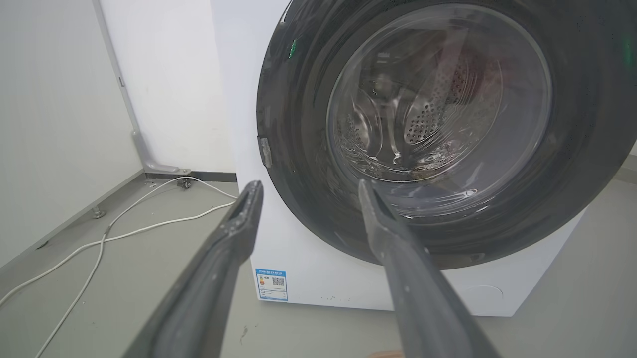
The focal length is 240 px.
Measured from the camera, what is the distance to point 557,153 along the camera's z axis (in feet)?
1.097

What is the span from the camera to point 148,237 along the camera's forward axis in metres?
0.846

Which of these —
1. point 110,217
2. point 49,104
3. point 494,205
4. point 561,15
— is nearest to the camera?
point 561,15

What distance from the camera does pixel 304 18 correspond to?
0.284 metres

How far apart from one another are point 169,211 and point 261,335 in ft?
2.172

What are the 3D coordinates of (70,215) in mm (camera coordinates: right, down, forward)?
(-867, 154, 808)

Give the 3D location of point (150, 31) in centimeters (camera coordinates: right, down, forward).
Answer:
(-57.5, -48.0, 80.7)

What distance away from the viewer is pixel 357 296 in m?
0.566

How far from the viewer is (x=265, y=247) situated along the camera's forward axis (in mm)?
499

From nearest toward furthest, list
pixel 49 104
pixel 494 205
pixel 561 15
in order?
pixel 561 15
pixel 494 205
pixel 49 104

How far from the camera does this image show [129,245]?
0.811 meters

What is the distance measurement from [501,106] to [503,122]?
0.025m

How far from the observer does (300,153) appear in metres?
0.370

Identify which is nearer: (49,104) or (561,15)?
(561,15)

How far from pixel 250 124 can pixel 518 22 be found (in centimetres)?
36.8

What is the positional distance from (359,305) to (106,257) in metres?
0.813

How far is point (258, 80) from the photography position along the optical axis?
1.114ft

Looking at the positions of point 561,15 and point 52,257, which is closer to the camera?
point 561,15

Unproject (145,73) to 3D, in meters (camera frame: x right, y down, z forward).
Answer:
(-0.643, -0.365, 0.884)

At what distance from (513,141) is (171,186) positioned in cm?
127.1

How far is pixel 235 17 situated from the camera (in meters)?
0.308

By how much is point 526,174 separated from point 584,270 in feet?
2.105

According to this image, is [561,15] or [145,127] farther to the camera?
[145,127]
